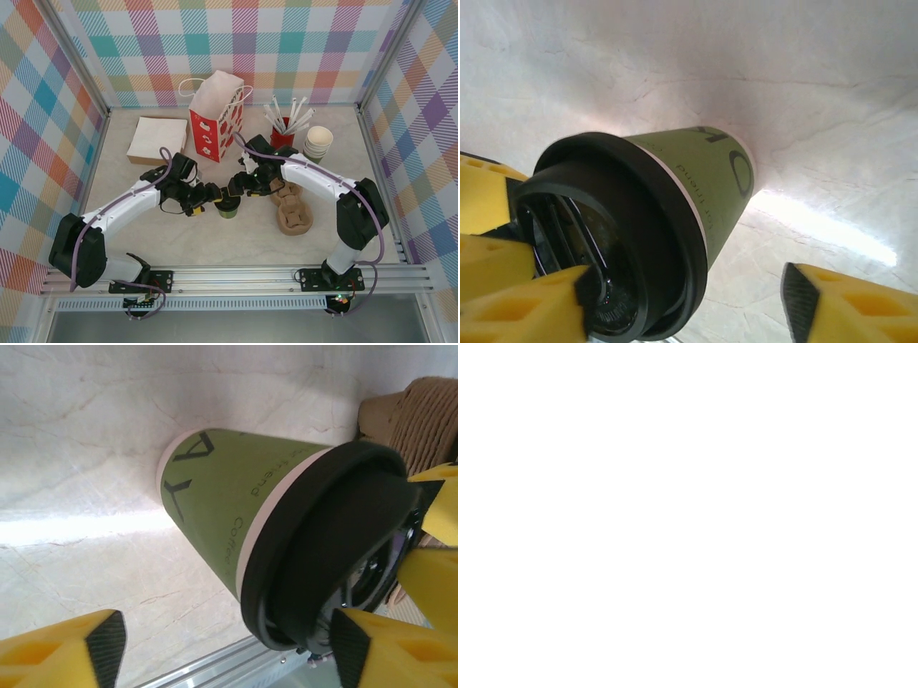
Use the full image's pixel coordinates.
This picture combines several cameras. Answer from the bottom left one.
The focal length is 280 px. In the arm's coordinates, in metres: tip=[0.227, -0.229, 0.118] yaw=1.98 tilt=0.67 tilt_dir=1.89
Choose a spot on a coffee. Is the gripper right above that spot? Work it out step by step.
Coffee: at (214, 502)
Spot straight below the gripper: (116, 511)
Gap right in the image ≈ 0.018 m
Gap up in the image ≈ 0.028 m
Image right, in the arm's axes = (cos(yaw), sin(yaw)) = (cos(1.98), sin(1.98)) = (-0.398, 0.917)
Image up, in the arm's axes = (-sin(yaw), cos(yaw)) = (-0.917, -0.398)
Move = gap right * image right + gap up * image up = 0.018 * (-0.398, 0.917) + 0.028 * (-0.917, -0.398) = (-0.033, 0.005) m
New position = tip + move = (0.227, -0.229) + (-0.033, 0.005) = (0.194, -0.224) m
Length of the move = sqrt((-0.033)^2 + 0.005^2) = 0.033 m
Lined up (within 0.02 m)? 0.033 >= 0.02, so no
